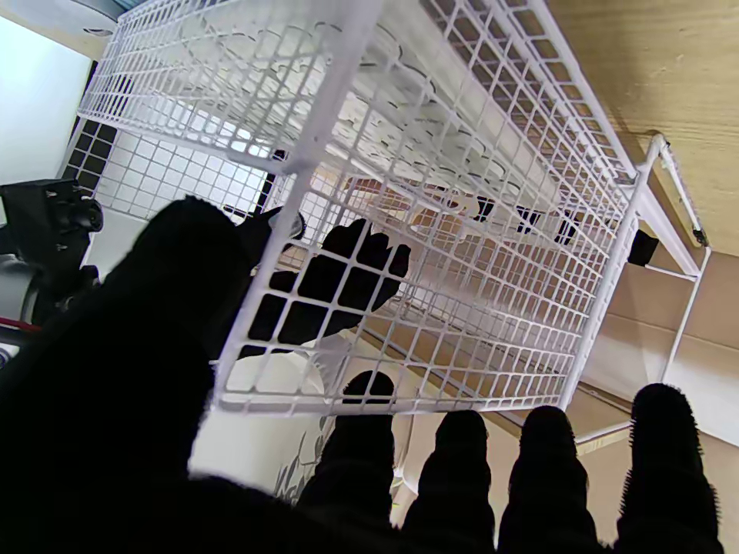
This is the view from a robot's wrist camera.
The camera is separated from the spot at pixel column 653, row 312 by forty-one centimetres.
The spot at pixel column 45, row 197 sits twenty-two centimetres from the camera.
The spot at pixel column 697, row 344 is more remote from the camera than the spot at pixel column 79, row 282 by thirteen centimetres.
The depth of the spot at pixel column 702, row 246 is thirty-seven centimetres.
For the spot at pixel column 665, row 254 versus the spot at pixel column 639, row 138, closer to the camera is the spot at pixel column 639, row 138.
